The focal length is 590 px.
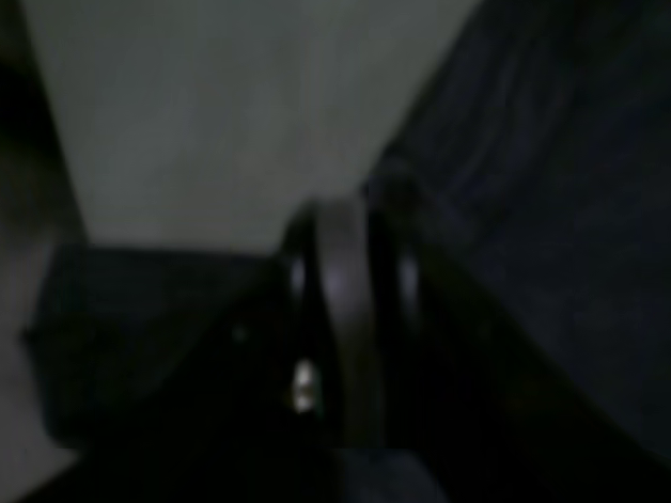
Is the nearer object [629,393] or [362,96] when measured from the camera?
[629,393]

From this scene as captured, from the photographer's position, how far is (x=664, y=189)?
0.145m

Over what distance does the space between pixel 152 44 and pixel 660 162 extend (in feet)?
0.495

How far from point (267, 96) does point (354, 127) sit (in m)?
0.028

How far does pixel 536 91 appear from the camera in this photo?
0.493 feet

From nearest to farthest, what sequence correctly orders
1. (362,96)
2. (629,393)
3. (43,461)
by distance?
(629,393)
(362,96)
(43,461)

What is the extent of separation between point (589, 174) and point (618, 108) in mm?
18

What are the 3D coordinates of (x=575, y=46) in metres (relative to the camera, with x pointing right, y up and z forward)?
(0.061, 0.052, 0.149)

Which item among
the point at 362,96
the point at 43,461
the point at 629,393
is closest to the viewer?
the point at 629,393

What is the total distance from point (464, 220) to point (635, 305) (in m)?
0.049

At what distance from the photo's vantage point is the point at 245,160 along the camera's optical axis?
0.179 meters

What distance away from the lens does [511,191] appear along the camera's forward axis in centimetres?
15.1

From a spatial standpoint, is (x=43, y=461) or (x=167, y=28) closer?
(x=167, y=28)

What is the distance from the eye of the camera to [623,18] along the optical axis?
14.8 cm

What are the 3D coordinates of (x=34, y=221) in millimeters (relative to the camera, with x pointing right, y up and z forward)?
(-536, 51, 1085)

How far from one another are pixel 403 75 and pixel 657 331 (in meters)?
0.098

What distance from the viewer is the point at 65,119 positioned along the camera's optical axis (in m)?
0.195

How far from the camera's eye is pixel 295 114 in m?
0.176

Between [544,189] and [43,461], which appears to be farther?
[43,461]

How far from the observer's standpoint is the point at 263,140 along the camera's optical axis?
17.8cm

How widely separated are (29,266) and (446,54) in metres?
1.077

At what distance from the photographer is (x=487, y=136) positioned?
0.496ft

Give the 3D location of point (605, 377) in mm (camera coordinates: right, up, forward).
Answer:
(70, -33, 145)
